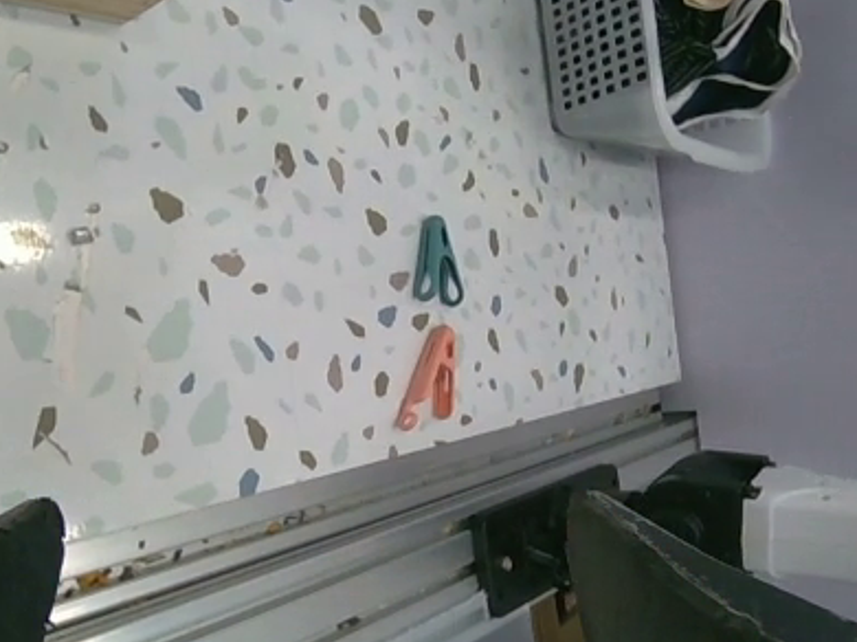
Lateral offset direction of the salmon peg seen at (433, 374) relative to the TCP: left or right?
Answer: right
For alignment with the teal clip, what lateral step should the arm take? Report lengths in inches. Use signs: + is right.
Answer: 2.2
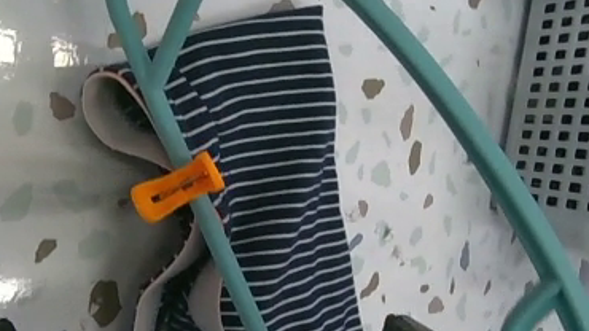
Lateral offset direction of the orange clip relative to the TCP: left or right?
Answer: left
